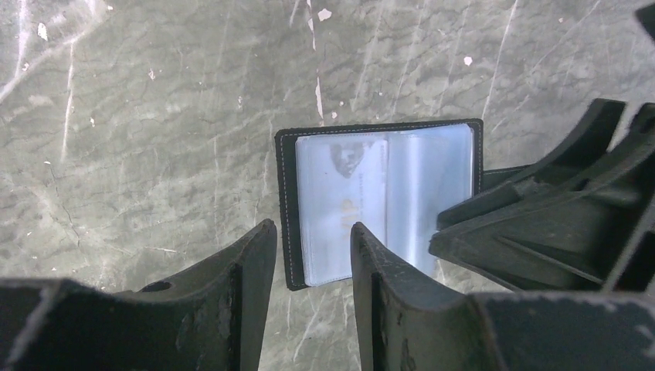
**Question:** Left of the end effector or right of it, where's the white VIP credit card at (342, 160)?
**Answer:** To grasp the white VIP credit card at (342, 160), the jaws have to slide right.

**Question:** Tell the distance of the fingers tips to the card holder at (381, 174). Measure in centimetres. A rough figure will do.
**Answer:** The straight-line distance between the gripper tips and the card holder at (381, 174) is 9 centimetres.

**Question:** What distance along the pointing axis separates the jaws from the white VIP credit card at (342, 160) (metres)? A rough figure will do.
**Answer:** The fingertips would draw level with the white VIP credit card at (342, 160) after a forward move of 0.06 metres.

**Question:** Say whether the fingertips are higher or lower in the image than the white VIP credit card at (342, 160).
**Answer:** The fingertips are lower in the image.

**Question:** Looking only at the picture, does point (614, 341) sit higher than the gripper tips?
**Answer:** No.

